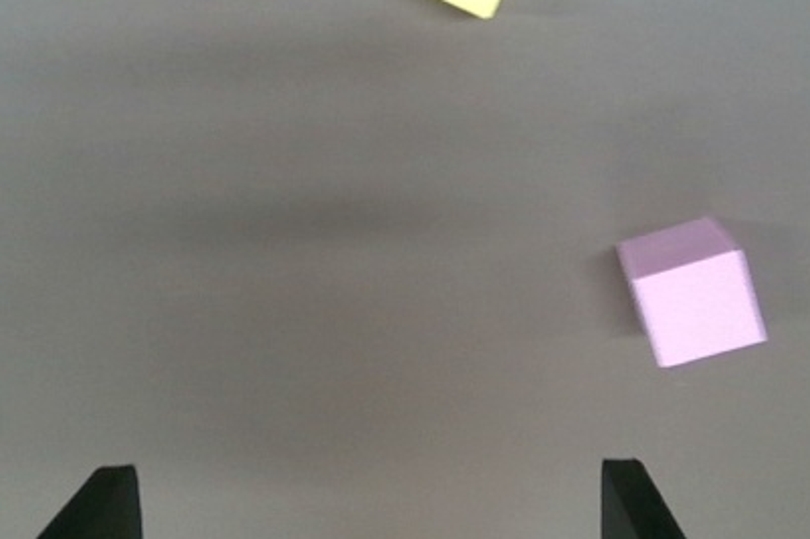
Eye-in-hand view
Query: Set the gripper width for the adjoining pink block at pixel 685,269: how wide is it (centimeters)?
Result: 6.3 centimeters or so.
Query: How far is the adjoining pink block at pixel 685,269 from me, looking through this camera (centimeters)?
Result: I'd estimate 44.2 centimeters.
